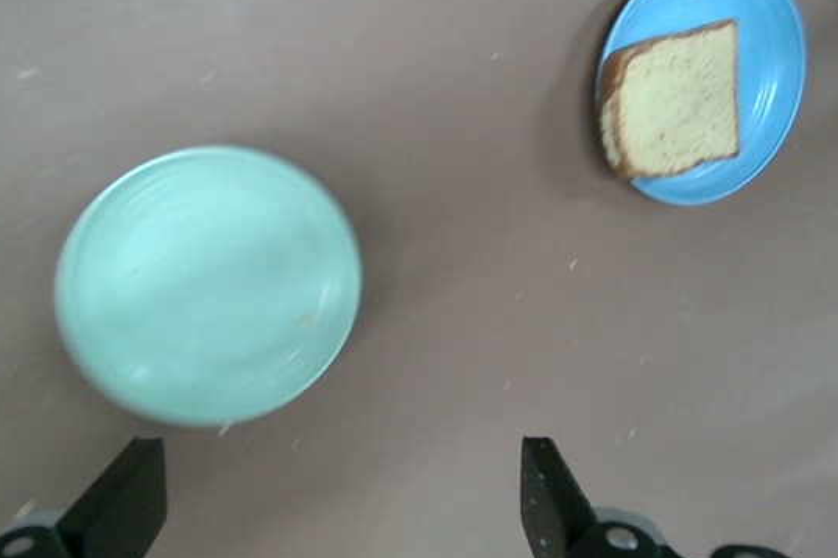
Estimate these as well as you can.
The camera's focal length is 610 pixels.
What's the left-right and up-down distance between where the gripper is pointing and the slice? Right 0.227 m, up 0.139 m
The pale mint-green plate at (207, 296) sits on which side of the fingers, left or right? Left
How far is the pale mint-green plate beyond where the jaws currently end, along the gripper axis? 0.268 m
